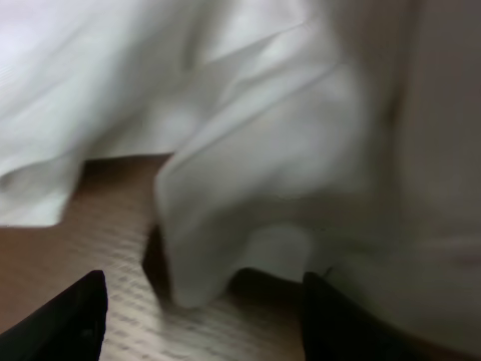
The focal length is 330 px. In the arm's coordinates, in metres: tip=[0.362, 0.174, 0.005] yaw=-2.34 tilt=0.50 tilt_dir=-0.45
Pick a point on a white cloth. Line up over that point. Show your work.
White cloth: pixel (254, 85)
Where the gripper would land: (209, 286)
Gap right in the picture ≈ 0.015 m
Gap up in the picture ≈ 0.062 m
Picture right, in the arm's axes = (cos(yaw), sin(yaw)) = (cos(-2.34), sin(-2.34)) = (-0.696, -0.718)
Picture up, in the arm's axes = (-sin(yaw), cos(yaw)) = (0.718, -0.696)
Move = gap right · picture right + gap up · picture up = 0.015 · (-0.696, -0.718) + 0.062 · (0.718, -0.696) = (0.034, -0.054) m
New position = tip + move = (0.362, 0.174) + (0.034, -0.054) = (0.396, 0.120) m
Length of the move = √(0.034² + (-0.054)²) = 0.064 m
Lined up before the move (within 0.02 m)? 0.064 ≥ 0.02, so no
